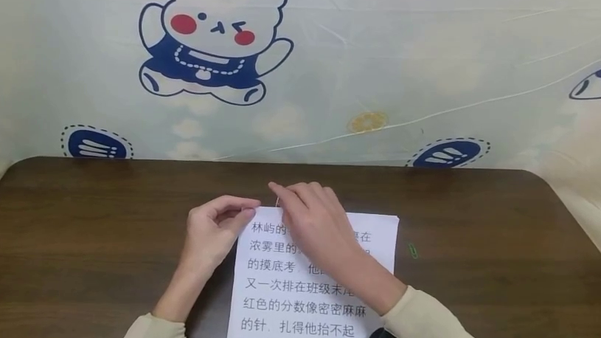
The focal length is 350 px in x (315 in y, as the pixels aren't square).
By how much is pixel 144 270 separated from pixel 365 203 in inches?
14.90

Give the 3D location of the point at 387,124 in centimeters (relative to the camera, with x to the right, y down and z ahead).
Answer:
(14.0, -8.0, 57.4)

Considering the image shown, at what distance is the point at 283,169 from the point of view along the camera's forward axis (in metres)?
0.666

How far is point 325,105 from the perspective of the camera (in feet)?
1.720

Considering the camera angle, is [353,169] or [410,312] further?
[353,169]

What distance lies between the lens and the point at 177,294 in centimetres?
36.5

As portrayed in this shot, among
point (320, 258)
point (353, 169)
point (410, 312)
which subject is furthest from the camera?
point (353, 169)

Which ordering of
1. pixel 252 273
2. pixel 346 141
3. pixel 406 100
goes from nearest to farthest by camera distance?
1. pixel 252 273
2. pixel 406 100
3. pixel 346 141

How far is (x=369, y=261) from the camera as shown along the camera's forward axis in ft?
1.371

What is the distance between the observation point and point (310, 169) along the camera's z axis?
26.57 inches

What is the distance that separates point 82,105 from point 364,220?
460 mm

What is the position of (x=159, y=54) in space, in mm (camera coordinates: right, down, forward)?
(-180, -161, 424)

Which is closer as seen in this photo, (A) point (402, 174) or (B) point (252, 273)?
(B) point (252, 273)

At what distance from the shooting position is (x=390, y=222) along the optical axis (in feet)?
1.561

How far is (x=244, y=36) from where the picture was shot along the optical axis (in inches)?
16.08

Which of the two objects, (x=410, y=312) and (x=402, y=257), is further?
(x=402, y=257)

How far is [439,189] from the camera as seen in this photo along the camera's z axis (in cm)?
68.4

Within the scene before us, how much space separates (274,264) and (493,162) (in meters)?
0.500

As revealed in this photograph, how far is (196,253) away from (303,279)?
0.154 metres

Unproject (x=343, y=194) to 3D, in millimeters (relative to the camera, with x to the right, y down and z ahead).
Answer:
(78, 51, 645)

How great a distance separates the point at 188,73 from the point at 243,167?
245 millimetres

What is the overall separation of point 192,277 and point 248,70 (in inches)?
11.53

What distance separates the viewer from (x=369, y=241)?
1.562ft
